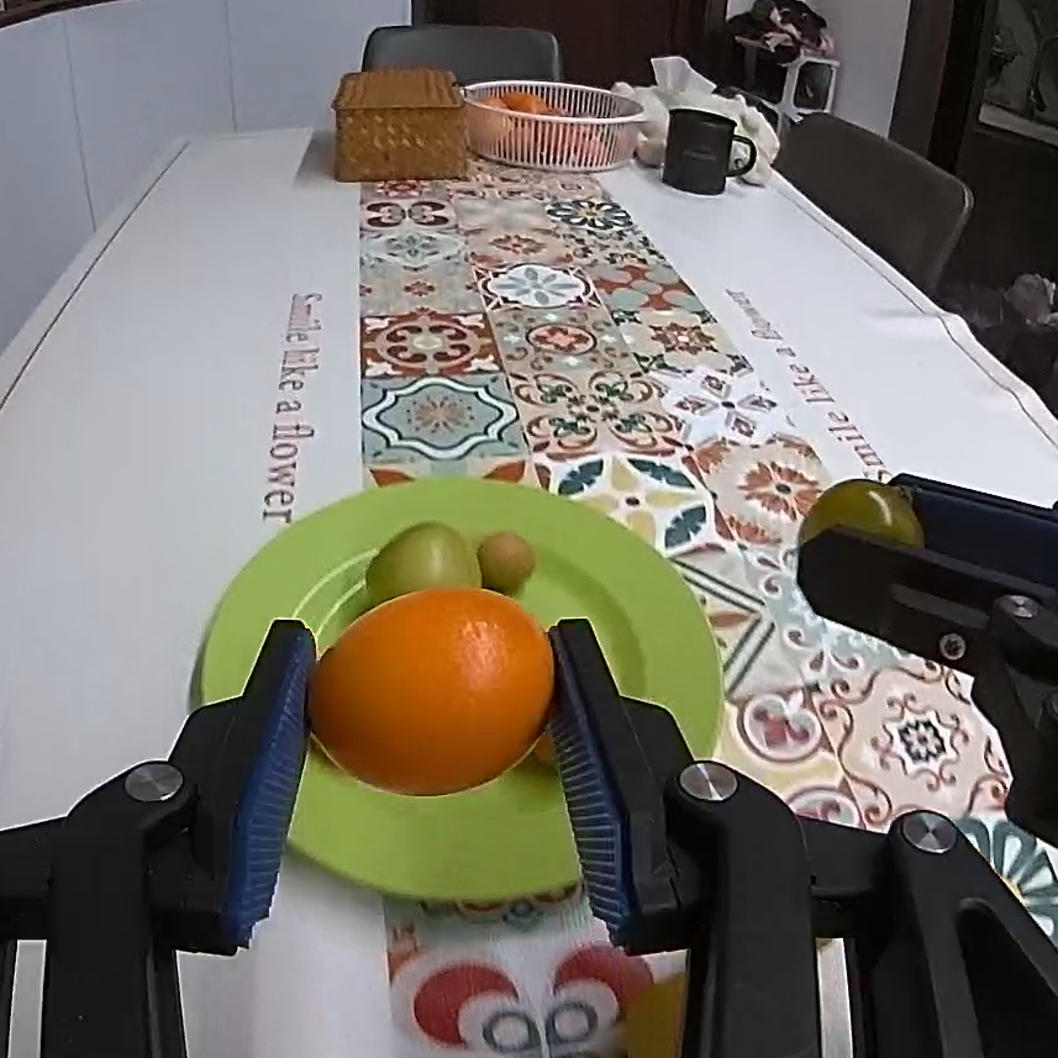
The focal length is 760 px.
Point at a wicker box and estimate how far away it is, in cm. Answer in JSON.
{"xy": [399, 124], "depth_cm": 82.7}
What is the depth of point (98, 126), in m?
1.73
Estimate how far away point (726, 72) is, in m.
2.00
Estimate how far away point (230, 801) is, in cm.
7.7
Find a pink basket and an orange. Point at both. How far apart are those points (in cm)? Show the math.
Pink basket: at (591, 130), depth ≈ 86.3 cm
Orange: at (433, 691), depth ≈ 9.9 cm
Difference in the image plane ≈ 46.9 cm
Depth difference = 86.3 - 9.9 = 76.4 cm
Distance = sqrt(difference in the image plane^2 + depth difference^2) = sqrt(46.9^2 + 76.4^2) = 89.6 cm
